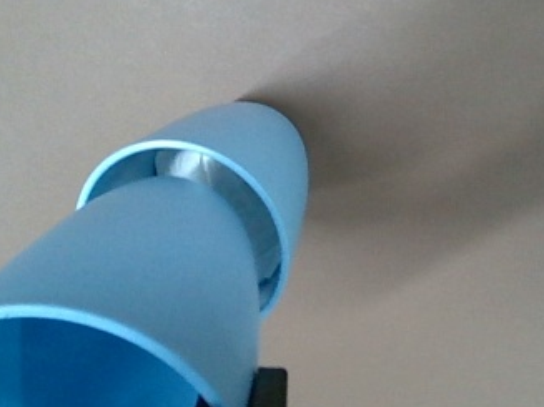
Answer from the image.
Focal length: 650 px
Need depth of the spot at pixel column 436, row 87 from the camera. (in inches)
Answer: Its depth is about 11.3 inches.
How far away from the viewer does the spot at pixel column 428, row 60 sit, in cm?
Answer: 28.4 centimeters or so.
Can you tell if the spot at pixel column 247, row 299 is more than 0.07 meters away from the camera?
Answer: yes
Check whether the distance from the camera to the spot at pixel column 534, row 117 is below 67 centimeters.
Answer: yes
